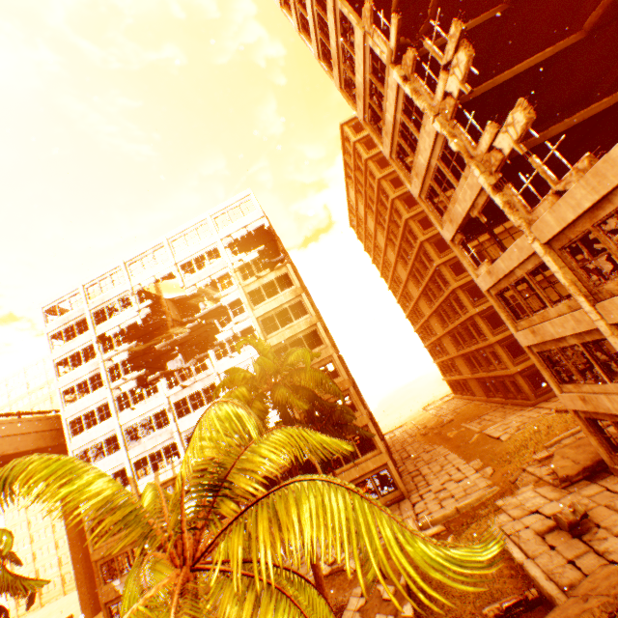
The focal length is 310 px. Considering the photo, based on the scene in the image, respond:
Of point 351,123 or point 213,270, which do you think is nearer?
point 213,270

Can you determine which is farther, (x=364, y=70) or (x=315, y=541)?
(x=364, y=70)

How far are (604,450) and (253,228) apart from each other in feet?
92.9

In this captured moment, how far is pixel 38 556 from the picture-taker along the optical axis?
195 ft

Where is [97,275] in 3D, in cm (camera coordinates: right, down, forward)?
(-2183, -343, 3183)

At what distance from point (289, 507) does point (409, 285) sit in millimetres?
43892

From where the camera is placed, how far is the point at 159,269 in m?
30.7

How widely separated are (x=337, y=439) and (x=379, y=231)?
42440mm

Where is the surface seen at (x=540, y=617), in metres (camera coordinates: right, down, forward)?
(6.39, 8.53, 8.54)

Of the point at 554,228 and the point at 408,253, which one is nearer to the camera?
the point at 554,228

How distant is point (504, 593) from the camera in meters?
9.84

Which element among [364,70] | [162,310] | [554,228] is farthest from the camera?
[162,310]

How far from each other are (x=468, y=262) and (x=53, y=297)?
38332 mm

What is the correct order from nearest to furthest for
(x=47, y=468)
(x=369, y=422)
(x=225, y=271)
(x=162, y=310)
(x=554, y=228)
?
(x=47, y=468) → (x=554, y=228) → (x=369, y=422) → (x=225, y=271) → (x=162, y=310)

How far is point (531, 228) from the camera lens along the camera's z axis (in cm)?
1012

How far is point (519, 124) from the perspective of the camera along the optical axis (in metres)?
8.84

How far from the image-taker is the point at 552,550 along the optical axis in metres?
10.2

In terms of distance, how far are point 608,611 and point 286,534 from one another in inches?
326

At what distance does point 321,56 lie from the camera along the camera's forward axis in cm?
1973

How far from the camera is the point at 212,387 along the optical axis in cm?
3212

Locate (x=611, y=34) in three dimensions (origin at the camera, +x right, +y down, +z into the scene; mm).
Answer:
(12085, -10967, 12336)

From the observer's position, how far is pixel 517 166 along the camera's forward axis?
11953 mm

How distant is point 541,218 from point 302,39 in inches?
811
